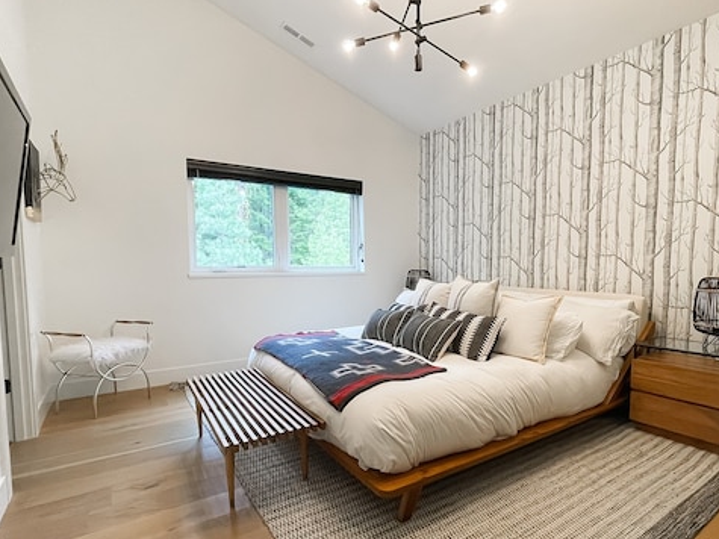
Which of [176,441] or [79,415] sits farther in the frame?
[79,415]

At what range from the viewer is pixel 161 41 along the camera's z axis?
3.90 meters

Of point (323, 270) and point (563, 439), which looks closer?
point (563, 439)

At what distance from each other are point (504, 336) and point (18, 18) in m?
3.93

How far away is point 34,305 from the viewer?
3.17 m

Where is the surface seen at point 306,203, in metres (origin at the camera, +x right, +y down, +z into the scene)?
(-0.54, -0.70, 4.64)

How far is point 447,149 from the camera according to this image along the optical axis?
4.69 meters

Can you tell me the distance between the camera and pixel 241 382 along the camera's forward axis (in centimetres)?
271

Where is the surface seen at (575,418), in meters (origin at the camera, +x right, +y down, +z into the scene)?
(1.33, 0.92, 2.34)

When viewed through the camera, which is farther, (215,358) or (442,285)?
(215,358)

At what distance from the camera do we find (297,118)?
4445 mm

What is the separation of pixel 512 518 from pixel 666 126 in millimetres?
2793

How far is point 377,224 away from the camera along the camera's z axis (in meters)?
4.86

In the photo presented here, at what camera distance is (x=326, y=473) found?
2200mm

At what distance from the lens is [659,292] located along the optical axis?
277cm

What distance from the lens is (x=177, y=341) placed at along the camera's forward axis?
3973mm

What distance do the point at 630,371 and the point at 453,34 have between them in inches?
112

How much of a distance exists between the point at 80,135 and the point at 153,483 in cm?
283

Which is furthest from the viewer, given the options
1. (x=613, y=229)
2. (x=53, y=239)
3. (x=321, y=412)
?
(x=53, y=239)

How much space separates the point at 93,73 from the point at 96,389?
2.49 m

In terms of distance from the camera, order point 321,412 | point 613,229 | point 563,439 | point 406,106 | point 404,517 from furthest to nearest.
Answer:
1. point 406,106
2. point 613,229
3. point 563,439
4. point 321,412
5. point 404,517

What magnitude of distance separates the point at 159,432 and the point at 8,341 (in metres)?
1.04

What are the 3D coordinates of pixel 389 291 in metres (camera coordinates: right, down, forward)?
(0.39, 0.28, 4.98)
